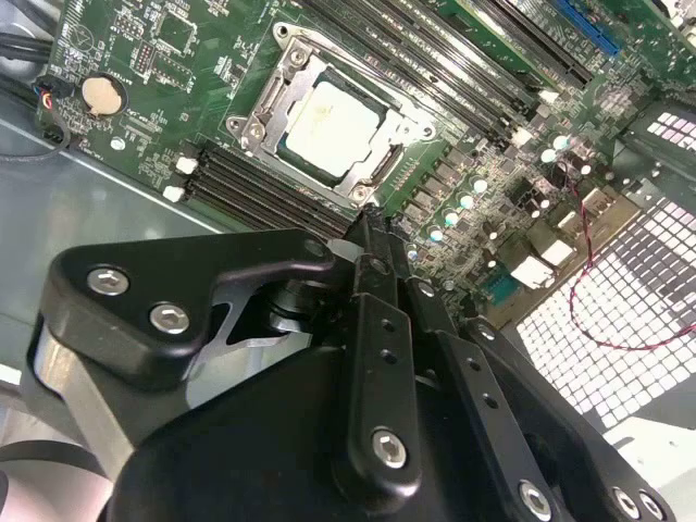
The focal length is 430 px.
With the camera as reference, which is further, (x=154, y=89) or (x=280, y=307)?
(x=154, y=89)

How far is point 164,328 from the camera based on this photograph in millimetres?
67

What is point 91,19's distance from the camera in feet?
0.697

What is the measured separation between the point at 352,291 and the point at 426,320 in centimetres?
2.0

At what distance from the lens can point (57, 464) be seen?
0.907ft

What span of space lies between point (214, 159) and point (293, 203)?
0.053 m

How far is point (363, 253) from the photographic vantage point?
13.2 centimetres

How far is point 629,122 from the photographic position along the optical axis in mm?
244

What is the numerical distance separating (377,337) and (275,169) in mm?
190

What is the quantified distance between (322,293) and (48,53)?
0.753 ft

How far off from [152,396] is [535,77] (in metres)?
0.215

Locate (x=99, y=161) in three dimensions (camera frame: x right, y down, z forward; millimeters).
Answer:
(-147, -58, 255)

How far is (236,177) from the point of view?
257 mm

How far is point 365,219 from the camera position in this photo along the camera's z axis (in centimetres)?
15.4

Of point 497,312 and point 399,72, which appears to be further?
point 497,312

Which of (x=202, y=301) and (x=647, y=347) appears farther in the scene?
(x=647, y=347)

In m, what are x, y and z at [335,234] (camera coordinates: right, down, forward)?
(-0.007, -0.016, 0.281)

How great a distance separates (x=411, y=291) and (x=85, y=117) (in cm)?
22.0

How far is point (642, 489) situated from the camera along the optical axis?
81 millimetres

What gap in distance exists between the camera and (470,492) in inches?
2.70

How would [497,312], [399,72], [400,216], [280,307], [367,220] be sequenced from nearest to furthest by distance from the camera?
[280,307] < [367,220] < [399,72] < [400,216] < [497,312]

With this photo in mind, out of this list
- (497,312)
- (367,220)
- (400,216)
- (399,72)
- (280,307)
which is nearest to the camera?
(280,307)

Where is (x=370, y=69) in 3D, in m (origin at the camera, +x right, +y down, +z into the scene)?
(0.013, -0.100, 0.225)
